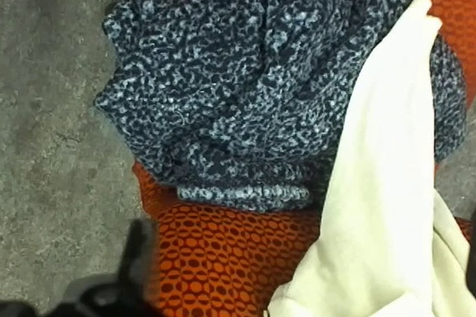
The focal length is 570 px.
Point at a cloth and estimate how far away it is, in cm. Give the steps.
Location: (240, 52)
Edge pixels: (116, 3), (346, 104)
Apparent span = √((346 − 116)² + (104 − 3)²) = 251 px
Actual span ≈ 31.0 cm
Depth = focal length × actual span ÷ apparent span = 570 × 31.0 ÷ 251 = 70.4 cm
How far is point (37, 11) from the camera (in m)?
1.236
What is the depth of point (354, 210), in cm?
67.7
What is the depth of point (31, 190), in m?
1.432
